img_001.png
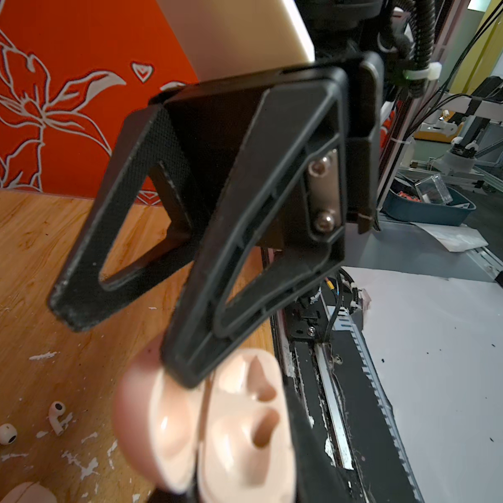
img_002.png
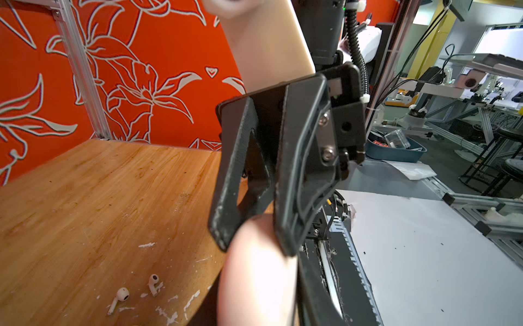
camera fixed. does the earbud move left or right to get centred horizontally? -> Right.
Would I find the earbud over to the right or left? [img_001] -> Left.
